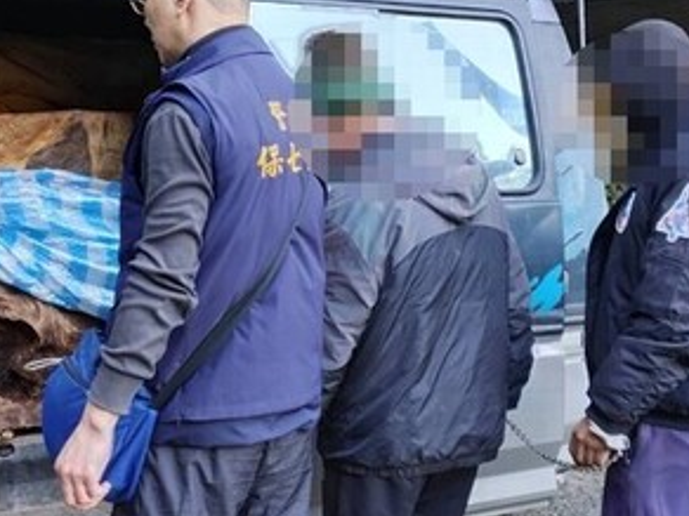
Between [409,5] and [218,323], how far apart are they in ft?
5.27

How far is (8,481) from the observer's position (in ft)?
10.7

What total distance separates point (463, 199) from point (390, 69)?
1.17 feet

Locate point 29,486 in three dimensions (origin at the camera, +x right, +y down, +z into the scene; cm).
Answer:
(-89, 64, 327)

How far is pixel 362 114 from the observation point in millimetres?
2644

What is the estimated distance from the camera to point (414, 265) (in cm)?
277

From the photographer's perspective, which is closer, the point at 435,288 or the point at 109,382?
the point at 109,382

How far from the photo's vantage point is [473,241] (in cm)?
287

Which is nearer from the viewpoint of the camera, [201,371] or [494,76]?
[201,371]

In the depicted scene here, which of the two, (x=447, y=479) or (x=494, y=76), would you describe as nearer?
(x=447, y=479)

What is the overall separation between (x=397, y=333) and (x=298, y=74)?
646 millimetres

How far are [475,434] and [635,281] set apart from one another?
54 centimetres

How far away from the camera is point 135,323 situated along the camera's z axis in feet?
7.23

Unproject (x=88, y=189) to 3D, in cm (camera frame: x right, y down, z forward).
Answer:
(-82, -22, 371)

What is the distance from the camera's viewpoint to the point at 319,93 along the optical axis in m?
2.57

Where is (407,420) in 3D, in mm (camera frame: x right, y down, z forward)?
(144, 381, 2786)

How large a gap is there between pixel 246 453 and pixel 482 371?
28.8 inches

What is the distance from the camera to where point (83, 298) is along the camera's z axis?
351 cm

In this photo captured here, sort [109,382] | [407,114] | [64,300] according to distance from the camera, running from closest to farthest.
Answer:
[109,382] < [407,114] < [64,300]

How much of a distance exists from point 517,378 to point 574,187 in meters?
1.12

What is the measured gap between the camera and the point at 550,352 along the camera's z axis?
3742 mm

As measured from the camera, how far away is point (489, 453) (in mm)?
2983

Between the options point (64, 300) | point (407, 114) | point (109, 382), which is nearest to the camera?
point (109, 382)
